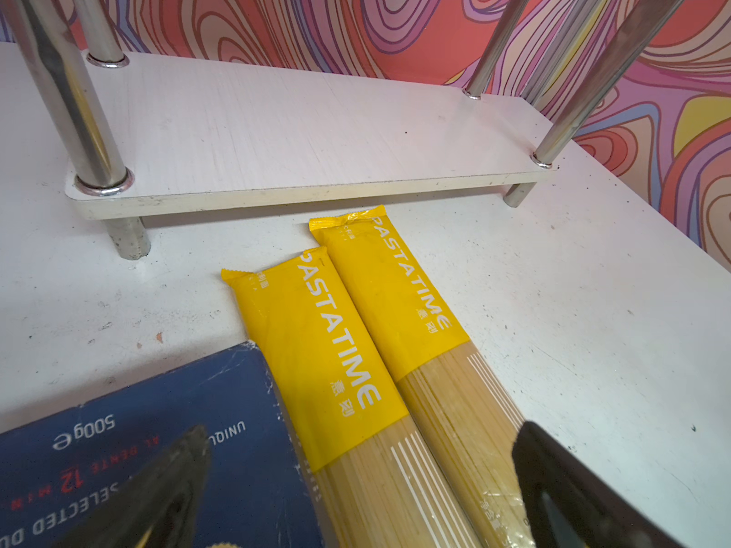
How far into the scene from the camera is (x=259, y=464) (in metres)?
0.13

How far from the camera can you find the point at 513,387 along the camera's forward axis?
27.2 centimetres

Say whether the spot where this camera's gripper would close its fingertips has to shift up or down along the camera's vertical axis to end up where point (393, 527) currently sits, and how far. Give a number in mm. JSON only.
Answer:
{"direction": "down", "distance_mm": 80}

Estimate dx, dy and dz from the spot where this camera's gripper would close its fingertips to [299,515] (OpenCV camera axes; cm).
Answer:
(-2.4, 4.1, 2.9)

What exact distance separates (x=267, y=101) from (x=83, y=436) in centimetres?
29.3

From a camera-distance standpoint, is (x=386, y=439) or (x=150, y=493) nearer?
(x=150, y=493)

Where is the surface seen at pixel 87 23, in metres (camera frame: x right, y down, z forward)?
(-0.230, -0.193, 0.246)

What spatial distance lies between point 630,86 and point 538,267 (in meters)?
0.55

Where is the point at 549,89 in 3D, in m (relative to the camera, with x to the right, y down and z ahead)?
(0.470, -0.443, 0.785)

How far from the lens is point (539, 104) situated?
2.670ft

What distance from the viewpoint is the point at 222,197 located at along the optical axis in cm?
22.2

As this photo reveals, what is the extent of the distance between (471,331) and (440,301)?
47mm

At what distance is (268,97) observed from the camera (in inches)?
12.25

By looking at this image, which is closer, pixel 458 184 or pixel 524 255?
pixel 458 184

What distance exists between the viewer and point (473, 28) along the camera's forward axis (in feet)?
2.04

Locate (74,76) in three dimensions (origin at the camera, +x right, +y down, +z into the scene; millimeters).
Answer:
(-145, -92, 148)

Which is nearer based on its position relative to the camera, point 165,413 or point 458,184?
point 165,413

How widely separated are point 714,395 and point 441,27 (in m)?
0.67

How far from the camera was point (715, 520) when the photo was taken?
0.26m

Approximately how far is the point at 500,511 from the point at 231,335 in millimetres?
207

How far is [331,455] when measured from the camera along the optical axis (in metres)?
0.18

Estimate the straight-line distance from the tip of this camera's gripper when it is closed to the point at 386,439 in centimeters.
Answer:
11.2

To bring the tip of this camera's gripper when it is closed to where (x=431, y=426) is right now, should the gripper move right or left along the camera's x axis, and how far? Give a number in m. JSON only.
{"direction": "right", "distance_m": 0.047}

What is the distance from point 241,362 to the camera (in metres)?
0.15

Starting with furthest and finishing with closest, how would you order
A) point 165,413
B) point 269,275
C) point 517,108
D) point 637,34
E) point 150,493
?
1. point 517,108
2. point 637,34
3. point 269,275
4. point 165,413
5. point 150,493

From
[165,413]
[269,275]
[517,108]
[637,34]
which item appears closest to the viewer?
[165,413]

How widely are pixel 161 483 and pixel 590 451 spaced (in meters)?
0.31
